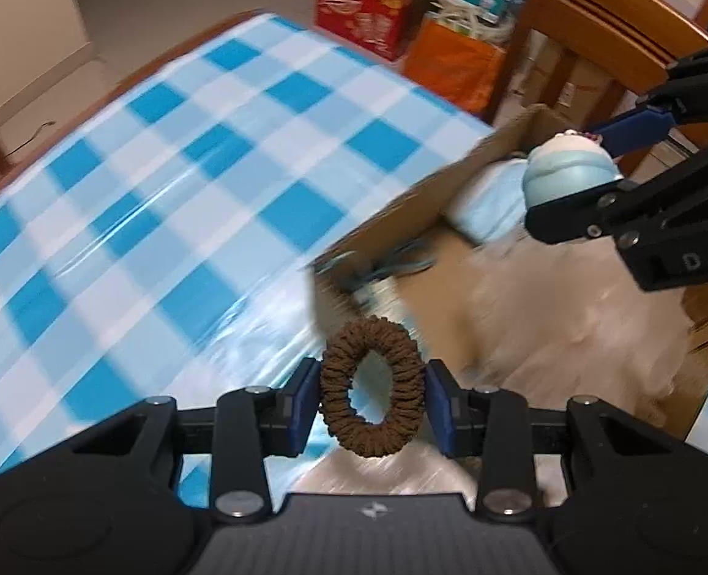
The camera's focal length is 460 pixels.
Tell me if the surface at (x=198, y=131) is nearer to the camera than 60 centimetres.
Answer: Yes.
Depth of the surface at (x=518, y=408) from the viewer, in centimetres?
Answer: 9.1 centimetres or so.
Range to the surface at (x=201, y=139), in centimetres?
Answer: That's 39.3 centimetres.
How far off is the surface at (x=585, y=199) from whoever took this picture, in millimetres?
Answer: I'd estimate 141 millimetres.
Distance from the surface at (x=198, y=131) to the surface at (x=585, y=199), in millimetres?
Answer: About 363 millimetres apart.
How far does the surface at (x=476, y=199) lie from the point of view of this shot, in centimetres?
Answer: Roughly 33.2 centimetres.
